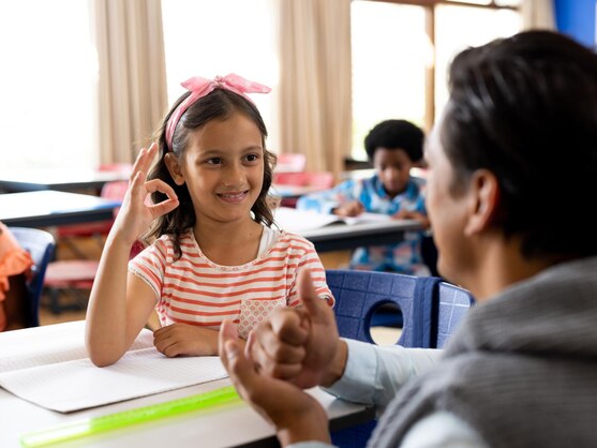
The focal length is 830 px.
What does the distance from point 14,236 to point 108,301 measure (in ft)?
4.32

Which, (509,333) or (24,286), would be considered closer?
(509,333)

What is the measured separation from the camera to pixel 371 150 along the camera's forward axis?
3963 mm

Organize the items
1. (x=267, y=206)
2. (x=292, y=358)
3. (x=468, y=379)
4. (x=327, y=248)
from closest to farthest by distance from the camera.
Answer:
(x=468, y=379) → (x=292, y=358) → (x=267, y=206) → (x=327, y=248)

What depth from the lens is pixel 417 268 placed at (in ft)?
11.8

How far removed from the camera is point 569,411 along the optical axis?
0.67 meters

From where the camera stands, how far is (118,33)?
6.40 meters

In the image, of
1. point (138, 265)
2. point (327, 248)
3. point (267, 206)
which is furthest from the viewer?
point (327, 248)

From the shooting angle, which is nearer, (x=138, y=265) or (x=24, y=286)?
(x=138, y=265)

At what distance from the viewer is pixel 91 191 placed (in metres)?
6.01

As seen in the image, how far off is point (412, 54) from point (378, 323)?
627cm

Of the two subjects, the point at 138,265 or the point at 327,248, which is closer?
the point at 138,265

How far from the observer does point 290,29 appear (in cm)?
746

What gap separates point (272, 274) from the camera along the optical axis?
69.1 inches

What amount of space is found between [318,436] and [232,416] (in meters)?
0.19

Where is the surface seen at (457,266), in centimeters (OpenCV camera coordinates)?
(16, 4, 87)

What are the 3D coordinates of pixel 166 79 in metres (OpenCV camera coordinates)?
(-1.06, -1.16, 6.72)

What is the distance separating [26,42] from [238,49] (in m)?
1.83

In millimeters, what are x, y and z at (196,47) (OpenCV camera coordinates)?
(-845, -1464, 6922)

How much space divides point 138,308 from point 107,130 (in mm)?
5061

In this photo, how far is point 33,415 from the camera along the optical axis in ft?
3.82

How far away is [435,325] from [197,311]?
488 millimetres

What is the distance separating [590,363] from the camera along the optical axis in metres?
0.69
